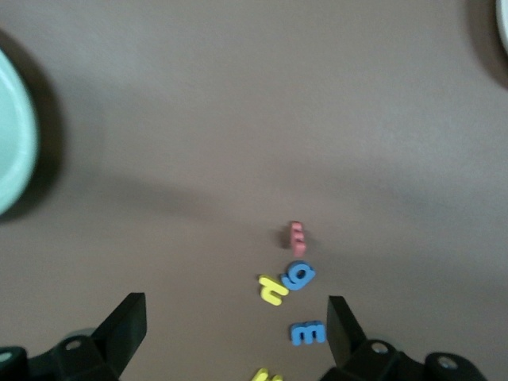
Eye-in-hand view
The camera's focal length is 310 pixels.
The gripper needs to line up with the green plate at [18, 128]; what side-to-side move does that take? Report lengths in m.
0.21 metres left, roughly.

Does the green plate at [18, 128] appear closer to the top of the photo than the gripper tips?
Yes.

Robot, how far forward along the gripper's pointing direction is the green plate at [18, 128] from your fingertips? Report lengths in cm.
13 centimetres along the approach axis.

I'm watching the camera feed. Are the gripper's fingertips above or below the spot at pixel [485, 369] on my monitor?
In the image, the gripper's fingertips are above the spot at pixel [485, 369].

